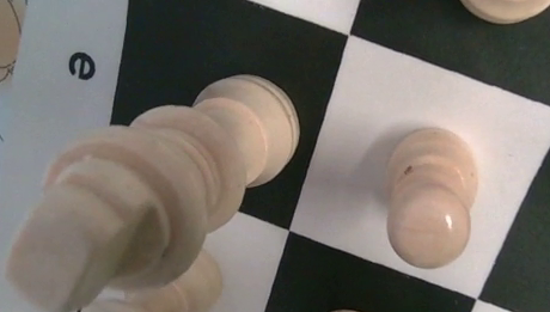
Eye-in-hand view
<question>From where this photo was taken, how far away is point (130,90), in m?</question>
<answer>Around 0.10 meters.</answer>
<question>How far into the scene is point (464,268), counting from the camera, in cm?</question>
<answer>Estimated at 9 centimeters.</answer>
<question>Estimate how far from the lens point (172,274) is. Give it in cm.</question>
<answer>About 5 centimeters from the camera.</answer>
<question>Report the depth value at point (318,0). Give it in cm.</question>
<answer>It's about 8 centimeters away.</answer>
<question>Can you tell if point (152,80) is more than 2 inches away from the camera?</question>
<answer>Yes</answer>
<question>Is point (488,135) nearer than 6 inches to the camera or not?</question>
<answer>Yes</answer>
